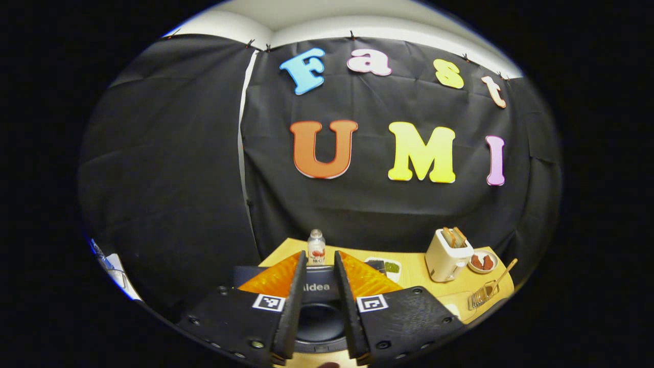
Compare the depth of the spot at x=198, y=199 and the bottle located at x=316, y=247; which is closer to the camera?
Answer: bottle located at x=316, y=247
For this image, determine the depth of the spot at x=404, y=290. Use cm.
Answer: 6.7
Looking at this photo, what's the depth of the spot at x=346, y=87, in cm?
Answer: 66.5
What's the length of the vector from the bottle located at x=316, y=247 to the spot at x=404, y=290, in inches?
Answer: 18.8
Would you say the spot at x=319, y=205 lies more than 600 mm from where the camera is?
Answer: yes
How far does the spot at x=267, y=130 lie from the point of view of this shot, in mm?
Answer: 773
